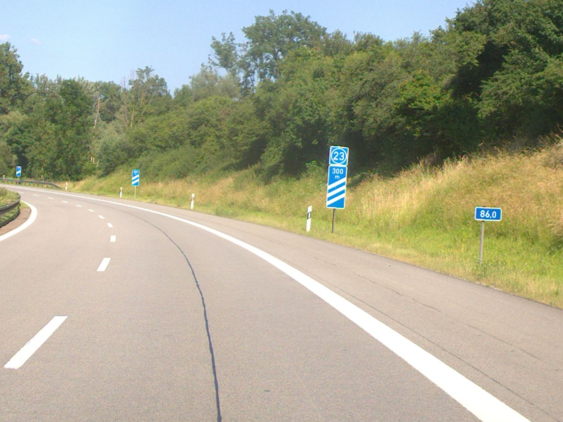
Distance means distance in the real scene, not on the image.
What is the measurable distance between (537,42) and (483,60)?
6563 mm

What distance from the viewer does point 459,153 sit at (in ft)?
242

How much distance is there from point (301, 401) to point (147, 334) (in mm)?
5924

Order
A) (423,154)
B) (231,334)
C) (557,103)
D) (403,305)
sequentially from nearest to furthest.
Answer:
(231,334) < (403,305) < (557,103) < (423,154)

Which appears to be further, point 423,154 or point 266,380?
point 423,154

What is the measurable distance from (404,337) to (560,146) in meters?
41.3

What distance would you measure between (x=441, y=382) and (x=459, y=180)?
48667mm

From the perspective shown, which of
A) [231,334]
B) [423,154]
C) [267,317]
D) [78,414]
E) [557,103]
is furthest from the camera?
[423,154]

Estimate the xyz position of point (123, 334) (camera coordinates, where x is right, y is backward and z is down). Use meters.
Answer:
(-1.69, -18.00, 1.32)

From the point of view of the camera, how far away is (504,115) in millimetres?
69713

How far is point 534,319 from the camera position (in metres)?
19.8

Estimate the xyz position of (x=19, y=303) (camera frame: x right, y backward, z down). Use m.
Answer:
(-3.57, -22.84, 1.25)

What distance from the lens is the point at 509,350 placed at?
52.6 ft

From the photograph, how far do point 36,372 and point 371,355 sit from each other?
3.32 metres

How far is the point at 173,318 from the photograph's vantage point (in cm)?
2005

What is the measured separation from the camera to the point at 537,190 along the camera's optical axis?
49.2 metres

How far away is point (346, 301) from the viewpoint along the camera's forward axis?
2312cm

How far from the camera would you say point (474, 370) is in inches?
570

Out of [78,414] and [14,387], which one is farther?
[14,387]

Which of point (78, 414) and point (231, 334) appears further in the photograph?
point (231, 334)

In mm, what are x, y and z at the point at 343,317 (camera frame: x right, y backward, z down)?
(755, -20424, 1279)

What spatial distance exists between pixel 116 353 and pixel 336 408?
14.7ft

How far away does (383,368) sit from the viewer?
14574 mm
